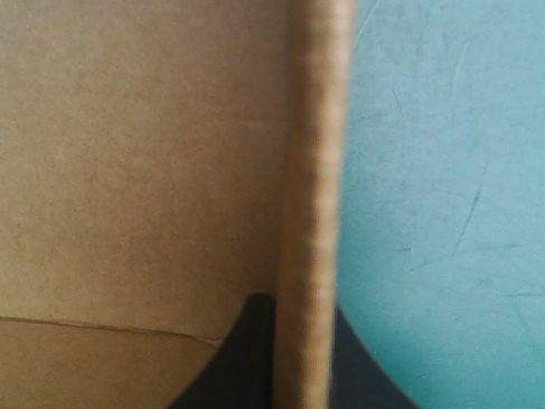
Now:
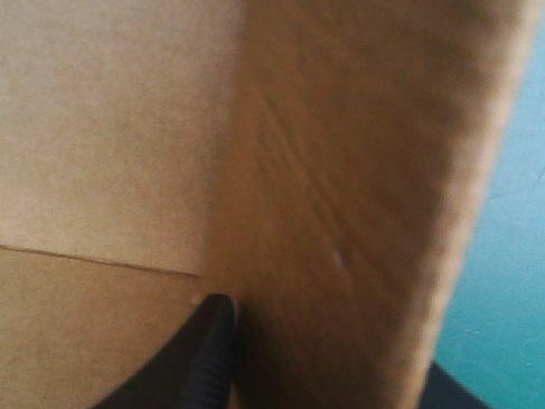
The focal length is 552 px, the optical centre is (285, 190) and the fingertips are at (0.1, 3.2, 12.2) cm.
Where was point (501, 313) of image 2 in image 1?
[441, 358]
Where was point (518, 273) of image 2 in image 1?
[450, 325]
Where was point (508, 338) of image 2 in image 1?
[449, 380]
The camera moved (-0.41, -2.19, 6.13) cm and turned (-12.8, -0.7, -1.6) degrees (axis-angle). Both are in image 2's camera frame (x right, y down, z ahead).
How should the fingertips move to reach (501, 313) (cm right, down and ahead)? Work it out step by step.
Match in image 1: (441, 358)
Lens distortion: small
With the camera's turn undone = (441, 358) rotated by (12.8, 0.7, 1.6) degrees = (439, 234)
Disparity in y = 234 - 313 = -79 px
Pixels from centre = 234 - 190 = 44 px
Depth = (focal length × move down - pixels from centre × move ahead) / disparity = (552 × (-2.19) - 44 × 6.13) / (-79) = (-1208.88 - 269.72) / (-79) = -1478.6 / (-79) = 18.7 cm
Right of the camera = (x - centre x) × depth / focal length = (501 - 285) × 18.7 / 552 = 7.3 cm
Down from the camera = (y - centre y) × depth / focal length = (313 - 190) × 18.7 / 552 = 4.2 cm
Offset = (right, down, depth) - fingertips = (7.3, 4.2, 18.7) - (0.1, 3.2, 12.2) = (7.2, 1.0, 6.5) cm
Between the fingers? no
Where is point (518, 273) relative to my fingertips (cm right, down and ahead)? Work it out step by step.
Match in image 1: (450, 325)
Lens distortion: small
With the camera's turn undone = (450, 325) rotated by (12.8, 0.7, 1.6) degrees = (450, 204)
Disparity in y = 204 - 273 = -69 px
Pixels from centre = 204 - 190 = 14 px
Depth = (focal length × move down - pixels from centre × move ahead) / disparity = (552 × (-2.19) - 14 × 6.13) / (-69) = (-1208.88 - 85.82) / (-69) = -1294.7 / (-69) = 18.8 cm
Right of the camera = (x - centre x) × depth / focal length = (518 - 285) × 18.8 / 552 = 7.9 cm
Down from the camera = (y - centre y) × depth / focal length = (273 - 190) × 18.8 / 552 = 2.8 cm
Offset = (right, down, depth) - fingertips = (7.9, 2.8, 18.8) - (0.1, 3.2, 12.2) = (7.8, -0.4, 6.6) cm
Between the fingers? no
